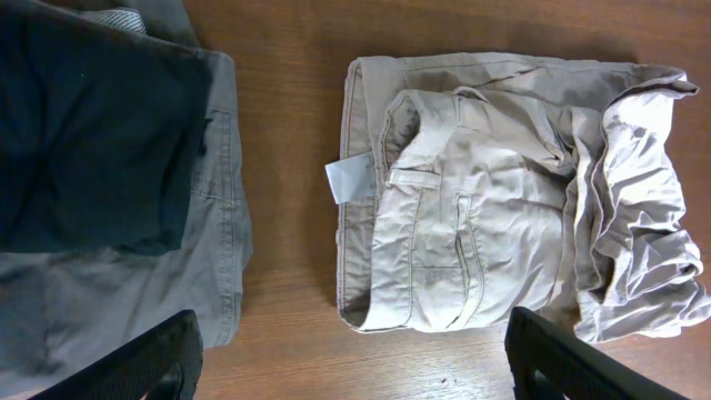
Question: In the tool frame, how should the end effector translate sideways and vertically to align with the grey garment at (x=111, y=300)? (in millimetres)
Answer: left 157 millimetres; down 87 millimetres

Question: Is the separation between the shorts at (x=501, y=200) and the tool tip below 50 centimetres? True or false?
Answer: true

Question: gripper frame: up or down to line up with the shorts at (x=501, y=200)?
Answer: down

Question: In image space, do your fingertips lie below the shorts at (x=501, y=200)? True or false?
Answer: true

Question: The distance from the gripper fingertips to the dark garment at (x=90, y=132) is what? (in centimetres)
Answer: about 19.7 centimetres

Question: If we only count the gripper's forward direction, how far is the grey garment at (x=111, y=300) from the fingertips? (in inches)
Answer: about 4.2 inches

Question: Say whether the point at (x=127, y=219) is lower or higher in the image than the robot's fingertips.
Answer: higher

